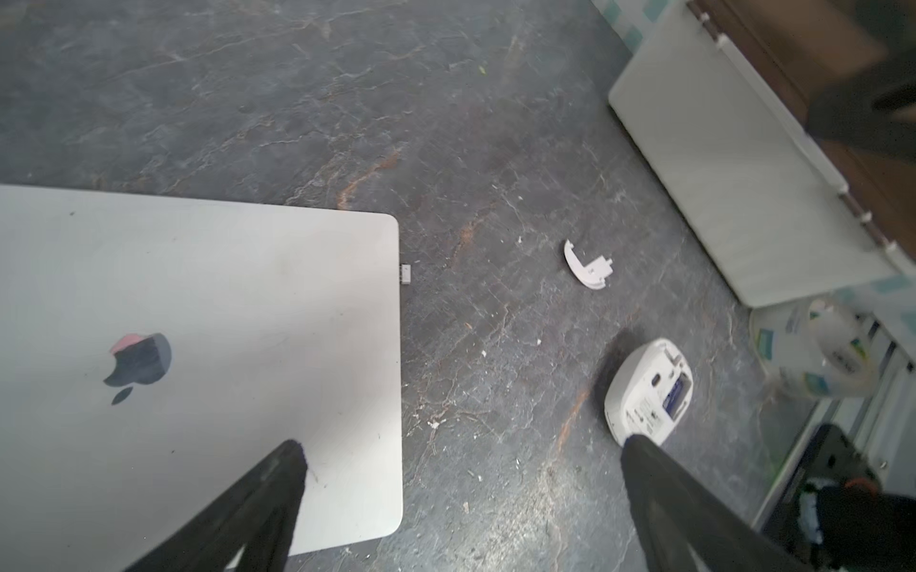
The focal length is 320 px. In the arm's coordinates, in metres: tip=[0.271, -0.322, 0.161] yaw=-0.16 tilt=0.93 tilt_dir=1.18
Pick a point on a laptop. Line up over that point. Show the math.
Laptop: pixel (202, 326)
Spot straight below the gripper: (404, 444)
Offset right in the picture ≈ -0.138 m
Offset up in the picture ≈ 0.068 m
Picture right, in the arm's axes = (cos(yaw), sin(yaw)) = (cos(-0.16), sin(-0.16)) = (0.987, -0.159)
Picture up, in the arm's axes = (-sin(yaw), cos(yaw)) = (0.159, 0.987)
Move = offset right × picture right + offset up × picture up = -0.138 × (0.987, -0.159) + 0.068 × (0.159, 0.987) = (-0.125, 0.089) m
New position = tip + move = (0.271, -0.322) + (-0.125, 0.089) = (0.146, -0.233) m
Distance to move = √((-0.125)² + 0.089²) = 0.153 m
Already lined up (within 0.02 m)? 0.153 ≥ 0.02, so no
